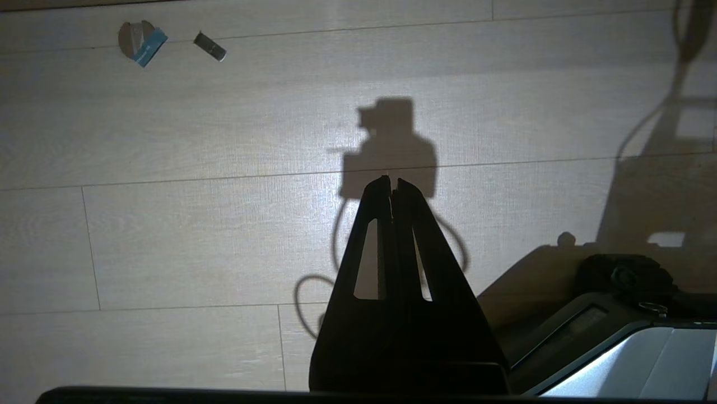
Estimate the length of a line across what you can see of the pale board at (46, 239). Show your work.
Real span ≈ 19.5 cm
Edges: (44, 189), (49, 310)
Span in the image = √((49 − 44)² + (310 − 189)²) = 121 px
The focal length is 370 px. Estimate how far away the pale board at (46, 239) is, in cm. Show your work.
Depth = focal length × real span ÷ span in the image = 370 × 19.5 ÷ 121 = 59.6 cm
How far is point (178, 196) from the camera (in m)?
0.548
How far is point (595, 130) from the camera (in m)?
0.517
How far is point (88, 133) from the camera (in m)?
0.541
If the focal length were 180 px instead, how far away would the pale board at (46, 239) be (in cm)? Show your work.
Depth = focal length × real span ÷ span in the image = 180 × 19.5 ÷ 121 = 29.0 cm
